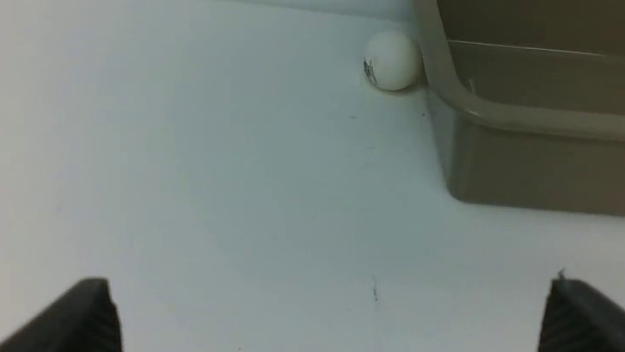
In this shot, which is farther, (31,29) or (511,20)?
(511,20)

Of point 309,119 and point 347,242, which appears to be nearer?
point 347,242

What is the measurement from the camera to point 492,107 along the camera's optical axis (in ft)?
1.24

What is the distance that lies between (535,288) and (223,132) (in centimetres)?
20.2

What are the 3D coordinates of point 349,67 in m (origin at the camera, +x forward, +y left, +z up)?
(0.542, -0.026, 0.076)

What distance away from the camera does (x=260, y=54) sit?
53.7cm

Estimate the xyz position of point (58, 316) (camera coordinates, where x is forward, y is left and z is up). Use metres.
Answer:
(0.101, 0.033, -0.018)

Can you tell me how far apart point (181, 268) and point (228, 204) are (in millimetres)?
51

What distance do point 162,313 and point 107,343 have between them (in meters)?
0.27

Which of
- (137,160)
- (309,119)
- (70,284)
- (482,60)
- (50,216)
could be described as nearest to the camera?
(70,284)

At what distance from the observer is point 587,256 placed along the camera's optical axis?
0.44m

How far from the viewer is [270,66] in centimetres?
52.9

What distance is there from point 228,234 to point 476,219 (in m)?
0.14

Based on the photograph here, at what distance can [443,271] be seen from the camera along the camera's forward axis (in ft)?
1.37

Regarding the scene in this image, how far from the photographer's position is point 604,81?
57.4 cm

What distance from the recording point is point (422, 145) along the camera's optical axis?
0.49 meters

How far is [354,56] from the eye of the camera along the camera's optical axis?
55.2 centimetres

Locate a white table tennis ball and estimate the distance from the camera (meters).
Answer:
(393, 60), 0.504 meters
